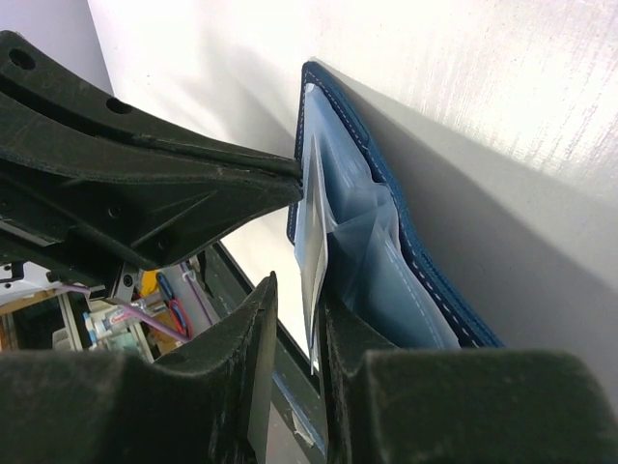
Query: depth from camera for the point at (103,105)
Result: 144 millimeters.
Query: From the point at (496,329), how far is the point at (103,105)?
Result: 161 millimeters.
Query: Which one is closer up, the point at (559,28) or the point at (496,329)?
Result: The point at (559,28).
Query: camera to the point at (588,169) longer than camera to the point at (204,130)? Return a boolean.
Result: False
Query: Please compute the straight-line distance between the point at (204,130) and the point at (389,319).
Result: 225 millimeters.
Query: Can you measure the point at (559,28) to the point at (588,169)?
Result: 30 millimeters.
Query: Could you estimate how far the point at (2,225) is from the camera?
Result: 133 millimeters.
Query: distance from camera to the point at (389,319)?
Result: 115 millimeters.
